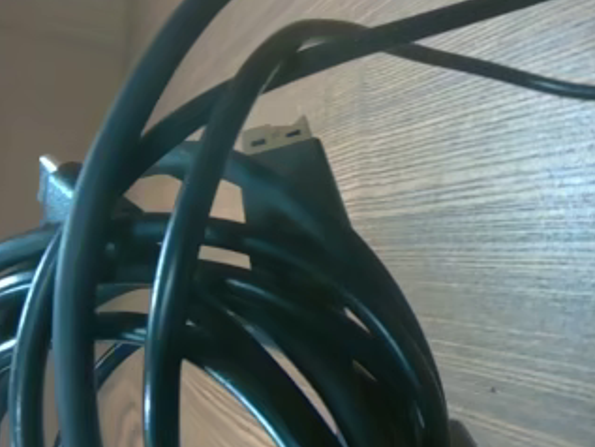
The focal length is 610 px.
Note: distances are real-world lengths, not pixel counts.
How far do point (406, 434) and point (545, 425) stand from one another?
13.3 cm

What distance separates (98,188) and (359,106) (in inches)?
9.67

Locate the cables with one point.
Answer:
(190, 359)

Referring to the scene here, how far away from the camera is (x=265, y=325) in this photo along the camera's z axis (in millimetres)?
87

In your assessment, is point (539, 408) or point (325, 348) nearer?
point (325, 348)

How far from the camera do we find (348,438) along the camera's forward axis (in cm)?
8.1

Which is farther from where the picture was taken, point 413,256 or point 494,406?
point 413,256

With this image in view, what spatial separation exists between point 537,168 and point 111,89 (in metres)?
0.789

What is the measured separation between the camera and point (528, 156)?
207 mm

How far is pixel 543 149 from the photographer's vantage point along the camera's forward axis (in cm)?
20.0

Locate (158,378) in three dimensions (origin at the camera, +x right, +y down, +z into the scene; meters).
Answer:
(-0.017, 0.020, 0.081)

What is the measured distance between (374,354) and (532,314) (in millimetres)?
134

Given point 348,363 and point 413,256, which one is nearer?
point 348,363

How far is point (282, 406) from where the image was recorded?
0.263ft

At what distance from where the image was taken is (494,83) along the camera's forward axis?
225 millimetres

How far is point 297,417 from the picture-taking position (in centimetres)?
7.9

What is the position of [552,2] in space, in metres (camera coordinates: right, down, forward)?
(0.089, -0.077, 0.200)

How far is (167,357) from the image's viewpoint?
81mm
